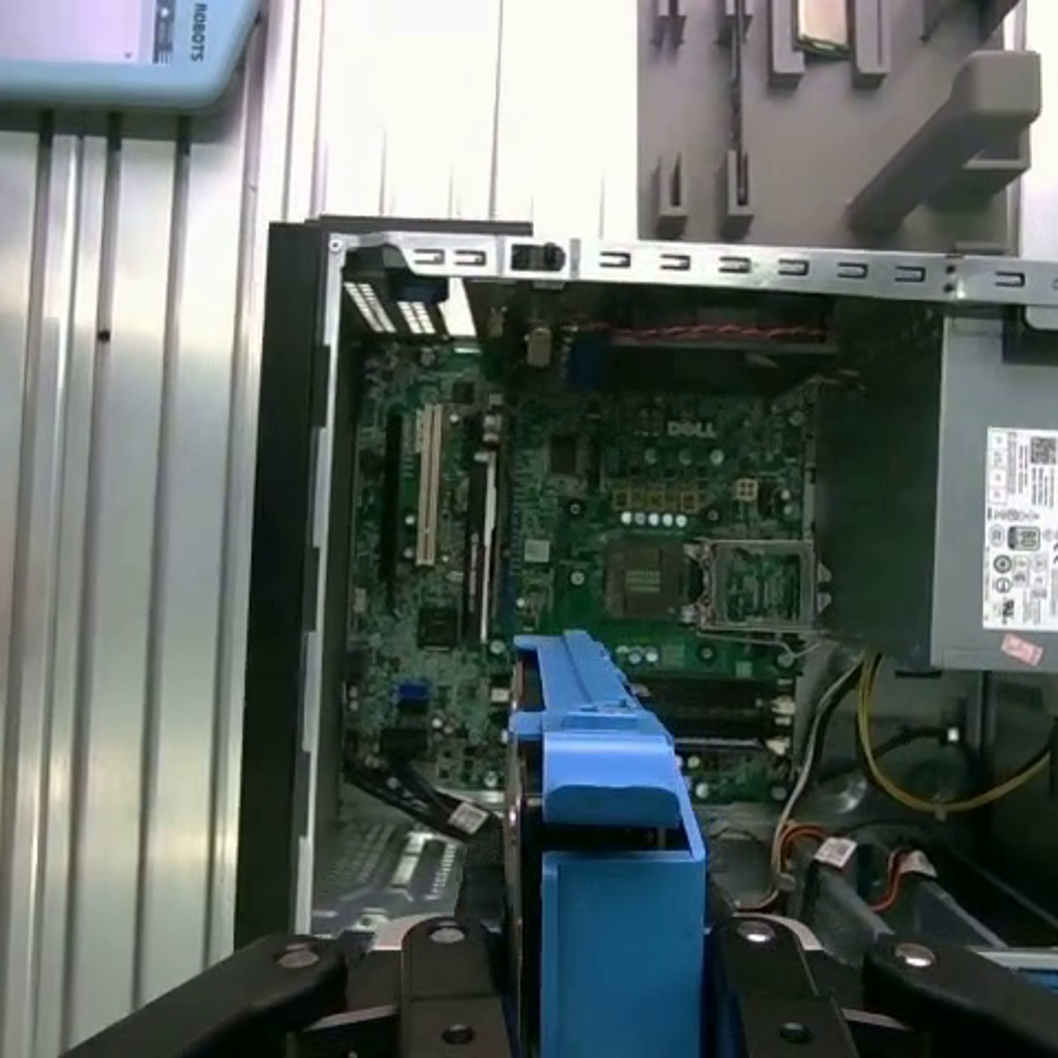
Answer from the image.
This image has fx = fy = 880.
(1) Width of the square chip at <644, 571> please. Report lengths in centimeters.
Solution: 4.3 cm or so.
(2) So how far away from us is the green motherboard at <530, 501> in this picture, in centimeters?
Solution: Approximately 47.7 cm.
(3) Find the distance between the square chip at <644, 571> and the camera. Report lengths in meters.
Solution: I'd say 0.475 m.
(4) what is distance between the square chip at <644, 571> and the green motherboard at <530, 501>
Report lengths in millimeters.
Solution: 73 mm or so.
